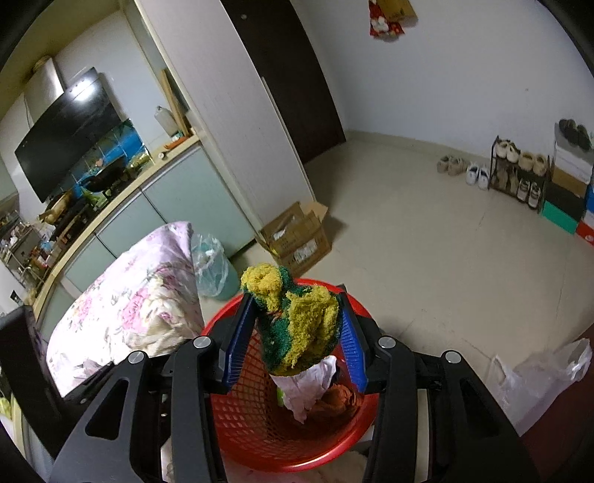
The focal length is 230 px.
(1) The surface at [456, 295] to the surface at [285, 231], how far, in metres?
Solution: ~0.805 m
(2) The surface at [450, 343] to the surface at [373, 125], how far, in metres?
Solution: ~1.870 m
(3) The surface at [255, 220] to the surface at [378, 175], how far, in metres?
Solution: ~0.951 m
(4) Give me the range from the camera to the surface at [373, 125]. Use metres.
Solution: ~1.809 m
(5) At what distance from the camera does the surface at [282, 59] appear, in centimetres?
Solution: ~148.1 cm
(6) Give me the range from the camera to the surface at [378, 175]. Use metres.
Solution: ~1.506 m
